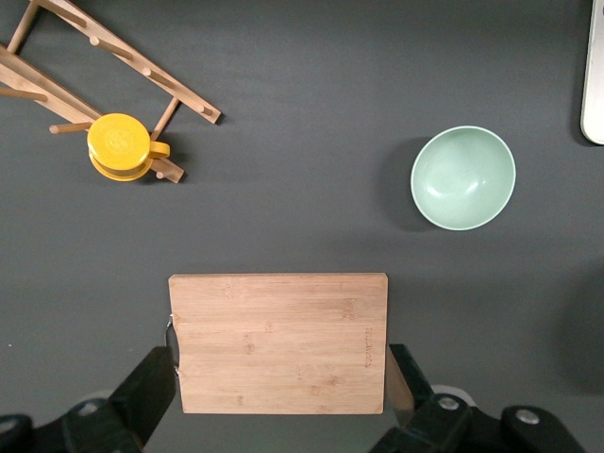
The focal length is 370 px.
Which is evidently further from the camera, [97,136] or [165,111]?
[165,111]

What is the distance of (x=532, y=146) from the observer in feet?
1.69

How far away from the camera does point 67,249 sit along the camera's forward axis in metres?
0.56

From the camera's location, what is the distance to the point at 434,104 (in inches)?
19.88

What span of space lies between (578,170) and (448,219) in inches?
8.15

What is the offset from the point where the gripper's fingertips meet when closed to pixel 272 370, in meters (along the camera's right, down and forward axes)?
(-0.042, 0.161, 0.418)

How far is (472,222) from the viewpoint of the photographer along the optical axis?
0.49m

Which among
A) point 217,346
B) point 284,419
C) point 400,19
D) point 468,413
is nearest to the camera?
point 468,413

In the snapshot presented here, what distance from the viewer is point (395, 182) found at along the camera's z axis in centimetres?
52.9

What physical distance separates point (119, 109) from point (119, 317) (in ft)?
1.05

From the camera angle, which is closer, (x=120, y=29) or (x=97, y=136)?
(x=97, y=136)

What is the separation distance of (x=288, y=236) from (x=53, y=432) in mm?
452

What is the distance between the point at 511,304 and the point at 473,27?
0.41 metres

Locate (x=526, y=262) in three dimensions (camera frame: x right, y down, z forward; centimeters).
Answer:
(33.5, 4.9, 55.0)

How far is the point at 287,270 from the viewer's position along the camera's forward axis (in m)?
0.56

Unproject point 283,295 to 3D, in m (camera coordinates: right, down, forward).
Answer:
(-0.032, 0.099, 0.554)

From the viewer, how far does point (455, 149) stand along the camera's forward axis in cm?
50.1

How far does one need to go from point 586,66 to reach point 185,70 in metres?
0.55

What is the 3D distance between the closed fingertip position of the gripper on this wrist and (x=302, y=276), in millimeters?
385

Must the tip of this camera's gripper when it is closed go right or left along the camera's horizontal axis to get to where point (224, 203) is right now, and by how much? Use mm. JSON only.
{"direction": "left", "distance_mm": 109}

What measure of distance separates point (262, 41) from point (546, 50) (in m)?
0.38

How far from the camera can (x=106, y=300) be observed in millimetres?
578

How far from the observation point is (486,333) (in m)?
0.57

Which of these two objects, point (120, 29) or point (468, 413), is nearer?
point (468, 413)

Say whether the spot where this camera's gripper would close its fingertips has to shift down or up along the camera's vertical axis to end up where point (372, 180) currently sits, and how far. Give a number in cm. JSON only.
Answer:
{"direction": "up", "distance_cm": 13.4}

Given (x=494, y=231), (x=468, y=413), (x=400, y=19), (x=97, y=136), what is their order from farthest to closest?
(x=494, y=231) → (x=400, y=19) → (x=97, y=136) → (x=468, y=413)

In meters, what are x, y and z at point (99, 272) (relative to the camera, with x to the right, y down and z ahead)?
(-0.321, 0.065, 0.568)
